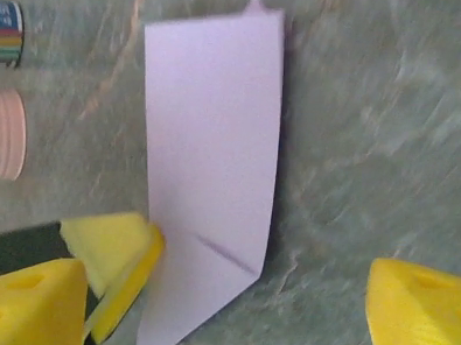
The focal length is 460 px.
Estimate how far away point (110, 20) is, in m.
0.295
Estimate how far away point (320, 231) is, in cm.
16.8
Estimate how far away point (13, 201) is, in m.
0.456
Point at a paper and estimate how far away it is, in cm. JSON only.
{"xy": [215, 69], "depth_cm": 21.0}
